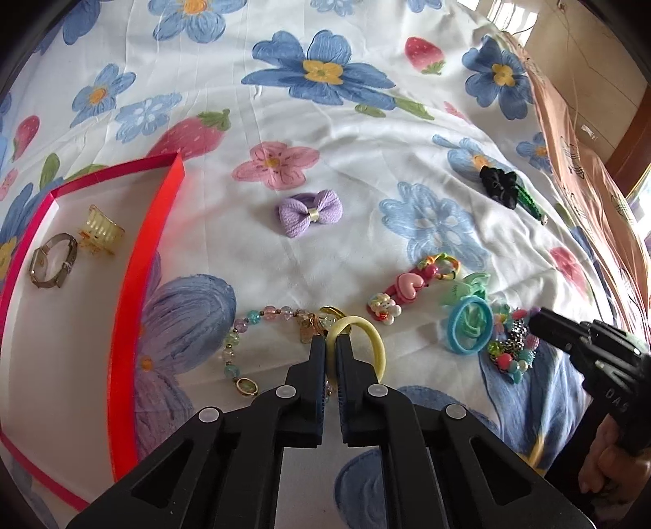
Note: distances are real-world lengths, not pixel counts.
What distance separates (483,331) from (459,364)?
3.0 cm

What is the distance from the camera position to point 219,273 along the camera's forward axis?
0.15 metres

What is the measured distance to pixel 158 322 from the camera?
5.04 inches

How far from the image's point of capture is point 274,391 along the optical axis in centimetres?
7.8

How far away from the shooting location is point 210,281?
0.490 feet

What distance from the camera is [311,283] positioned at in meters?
0.16

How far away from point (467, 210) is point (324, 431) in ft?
0.80

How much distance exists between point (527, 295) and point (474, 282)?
83 millimetres

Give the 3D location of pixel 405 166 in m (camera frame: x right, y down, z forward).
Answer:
(0.082, -0.121, 0.242)

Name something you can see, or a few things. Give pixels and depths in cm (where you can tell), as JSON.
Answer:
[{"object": "purple bow", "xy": [311, 212], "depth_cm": 17.8}, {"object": "pale yellow hair tie", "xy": [376, 342]}, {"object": "watch", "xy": [53, 261]}, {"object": "pink heart clip", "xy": [409, 285], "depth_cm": 15.8}, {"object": "red box", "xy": [134, 285], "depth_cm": 12.1}, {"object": "pastel beaded bracelet", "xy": [244, 322]}]

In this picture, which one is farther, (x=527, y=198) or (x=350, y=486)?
(x=527, y=198)

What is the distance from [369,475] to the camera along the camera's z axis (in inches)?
3.79

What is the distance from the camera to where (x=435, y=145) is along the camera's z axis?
304 mm

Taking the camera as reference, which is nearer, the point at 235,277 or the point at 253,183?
the point at 235,277

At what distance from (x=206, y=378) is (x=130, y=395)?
5.2 centimetres

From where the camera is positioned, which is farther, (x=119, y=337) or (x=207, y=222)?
(x=207, y=222)

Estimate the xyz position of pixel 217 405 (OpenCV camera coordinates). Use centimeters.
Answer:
(-5.8, 6.6, 10.9)

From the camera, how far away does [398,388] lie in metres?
0.12
